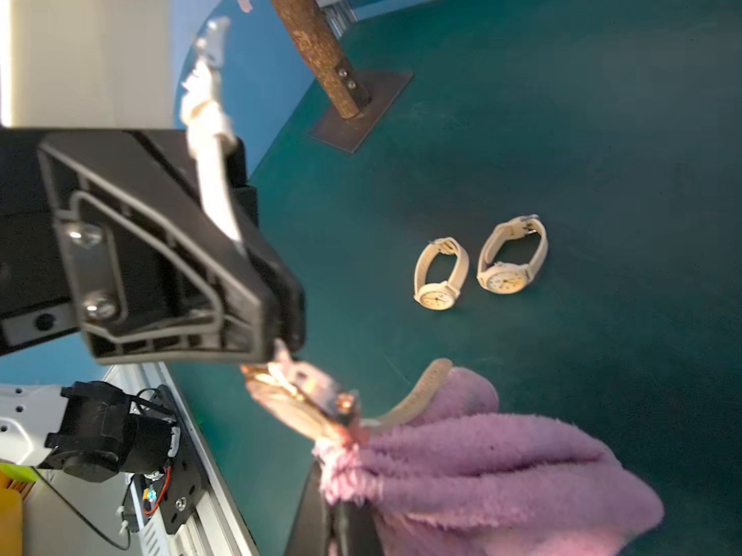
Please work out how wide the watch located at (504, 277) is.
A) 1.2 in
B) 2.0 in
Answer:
B
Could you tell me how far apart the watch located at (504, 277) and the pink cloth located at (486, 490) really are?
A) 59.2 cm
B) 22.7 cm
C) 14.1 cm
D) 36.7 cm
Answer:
B
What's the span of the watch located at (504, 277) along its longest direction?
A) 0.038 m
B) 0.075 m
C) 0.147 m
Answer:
B
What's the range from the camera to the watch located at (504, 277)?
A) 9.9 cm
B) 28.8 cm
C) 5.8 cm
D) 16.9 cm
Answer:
B
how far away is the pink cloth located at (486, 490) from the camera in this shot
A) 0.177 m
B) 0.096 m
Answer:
B
